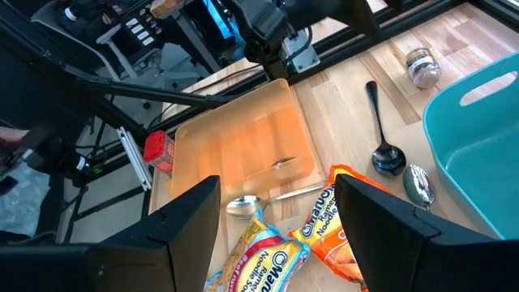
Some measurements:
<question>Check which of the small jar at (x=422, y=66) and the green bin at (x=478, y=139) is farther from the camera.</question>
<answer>The small jar</answer>
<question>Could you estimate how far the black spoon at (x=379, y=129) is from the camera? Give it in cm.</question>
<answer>41.9 centimetres</answer>
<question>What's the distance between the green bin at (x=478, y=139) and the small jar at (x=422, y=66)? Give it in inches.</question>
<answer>5.4 inches</answer>
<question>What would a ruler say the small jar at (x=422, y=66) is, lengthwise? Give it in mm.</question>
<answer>65 millimetres</answer>
